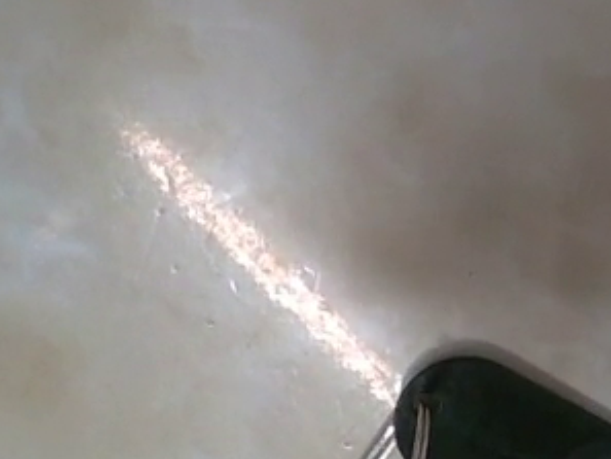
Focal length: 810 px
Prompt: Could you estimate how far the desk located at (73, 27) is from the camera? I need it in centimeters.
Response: 11.6

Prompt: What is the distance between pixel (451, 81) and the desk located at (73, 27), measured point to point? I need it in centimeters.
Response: 5.3

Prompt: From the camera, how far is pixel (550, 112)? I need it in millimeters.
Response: 104

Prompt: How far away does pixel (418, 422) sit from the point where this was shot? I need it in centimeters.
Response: 12.2

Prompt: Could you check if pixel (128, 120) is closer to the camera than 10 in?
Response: Yep

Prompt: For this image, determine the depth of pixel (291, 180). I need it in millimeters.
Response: 116

